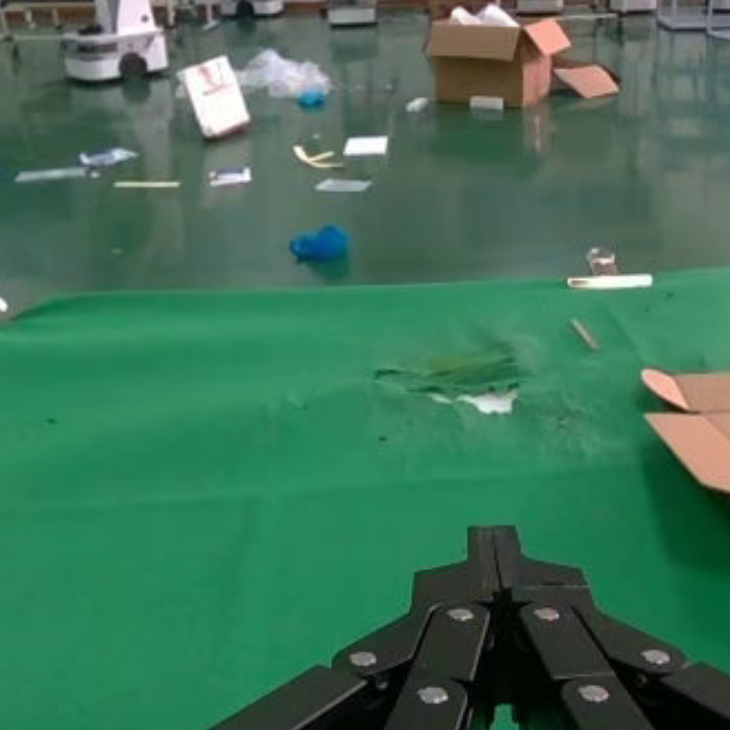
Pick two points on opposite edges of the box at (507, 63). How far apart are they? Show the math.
Physical span ≈ 54.7 cm
Edges: (435, 63), (550, 63)
Span in the image = 550 - 435 = 115 px
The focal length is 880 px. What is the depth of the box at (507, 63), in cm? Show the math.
Distance from the camera = focal length · physical span / span in the image = 880 · 54.7 / 115 = 418.6 cm
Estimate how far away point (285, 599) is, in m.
0.46
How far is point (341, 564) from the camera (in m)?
0.48
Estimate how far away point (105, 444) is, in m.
0.59
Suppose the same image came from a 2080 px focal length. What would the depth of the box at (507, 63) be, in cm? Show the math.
Distance from the camera = focal length · physical span / span in the image = 2080 · 54.7 / 115 = 989.4 cm
